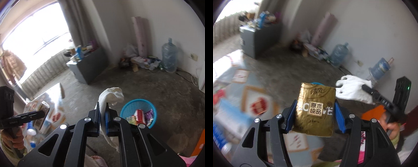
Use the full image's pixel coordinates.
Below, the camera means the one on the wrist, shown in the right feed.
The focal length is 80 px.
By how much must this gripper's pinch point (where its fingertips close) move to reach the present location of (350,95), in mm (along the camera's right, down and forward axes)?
(103, 8, 91)

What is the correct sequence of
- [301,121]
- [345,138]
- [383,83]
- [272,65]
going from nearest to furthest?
1. [301,121]
2. [345,138]
3. [272,65]
4. [383,83]

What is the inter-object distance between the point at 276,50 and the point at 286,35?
0.308 meters

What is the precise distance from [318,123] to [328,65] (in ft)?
4.224

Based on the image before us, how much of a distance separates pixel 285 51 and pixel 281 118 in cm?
122.0

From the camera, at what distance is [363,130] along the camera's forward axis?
0.203 ft

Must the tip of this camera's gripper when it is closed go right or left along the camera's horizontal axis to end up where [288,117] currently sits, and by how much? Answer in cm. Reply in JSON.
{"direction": "left", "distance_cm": 2.9}

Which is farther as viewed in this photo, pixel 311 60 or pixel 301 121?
pixel 311 60

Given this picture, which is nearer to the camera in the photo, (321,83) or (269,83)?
(269,83)

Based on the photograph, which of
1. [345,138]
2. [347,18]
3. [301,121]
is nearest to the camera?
[301,121]

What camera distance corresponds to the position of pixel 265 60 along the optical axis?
84.1 centimetres

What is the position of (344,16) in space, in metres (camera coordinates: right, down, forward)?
(0.504, -1.169, 0.989)

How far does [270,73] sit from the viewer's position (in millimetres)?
782

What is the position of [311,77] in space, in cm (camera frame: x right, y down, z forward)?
(-6.2, -5.9, 100.2)

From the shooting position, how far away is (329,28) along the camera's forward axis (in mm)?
1243

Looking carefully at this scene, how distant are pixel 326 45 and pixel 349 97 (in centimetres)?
148.3

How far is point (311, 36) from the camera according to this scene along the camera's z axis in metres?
1.317

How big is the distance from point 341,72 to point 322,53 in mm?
473

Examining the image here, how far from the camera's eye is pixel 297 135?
0.605ft

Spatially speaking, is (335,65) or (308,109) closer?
(308,109)

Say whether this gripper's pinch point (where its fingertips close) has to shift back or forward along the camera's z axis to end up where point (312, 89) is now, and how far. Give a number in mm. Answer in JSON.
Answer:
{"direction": "back", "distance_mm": 20}

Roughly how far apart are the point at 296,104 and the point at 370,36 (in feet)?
5.174

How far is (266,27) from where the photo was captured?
0.648 metres

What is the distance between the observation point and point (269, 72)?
77.8cm

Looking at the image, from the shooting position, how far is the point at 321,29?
1154 millimetres

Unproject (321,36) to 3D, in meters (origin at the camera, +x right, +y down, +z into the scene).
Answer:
(0.110, -0.851, 1.294)

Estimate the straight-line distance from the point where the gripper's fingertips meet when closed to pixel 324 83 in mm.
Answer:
916
